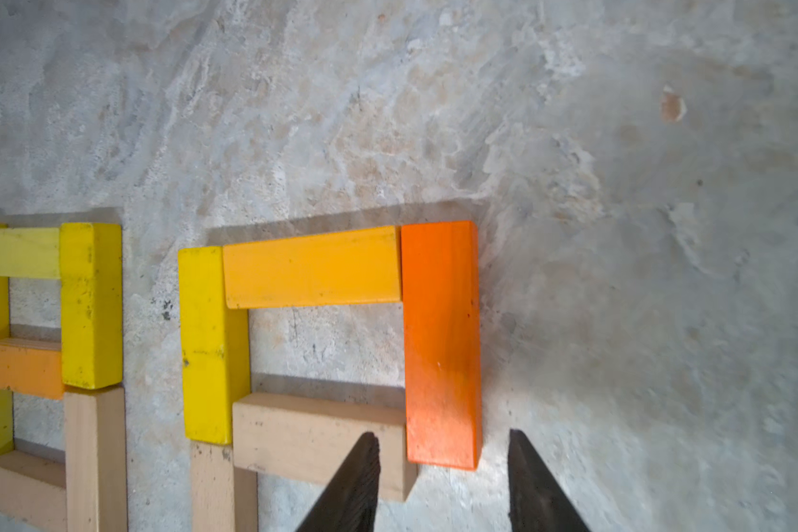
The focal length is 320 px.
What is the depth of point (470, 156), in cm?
13.9
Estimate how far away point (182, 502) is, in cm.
19.0
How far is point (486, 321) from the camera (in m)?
0.138
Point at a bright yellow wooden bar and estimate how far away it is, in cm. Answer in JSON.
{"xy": [89, 241], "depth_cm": 18.8}
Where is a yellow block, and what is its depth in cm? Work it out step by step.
Pixel: (213, 327)
Edge pixels: (181, 347), (248, 344)
Size in the image = √((248 - 181)² + (347 - 344)²) = 67 px
True size ≈ 3.3 cm
Distance from the camera = focal length · true size / size in the image = 320 · 3.3 / 67 = 15.8 cm
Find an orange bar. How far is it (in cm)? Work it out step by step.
Pixel: (437, 247)
Edge pixels: (404, 347), (479, 345)
Size in the image = √((479 - 404)² + (347 - 345)²) = 75 px
True size ≈ 3.0 cm
Distance from the camera = focal length · true size / size in the image = 320 · 3.0 / 75 = 12.8 cm
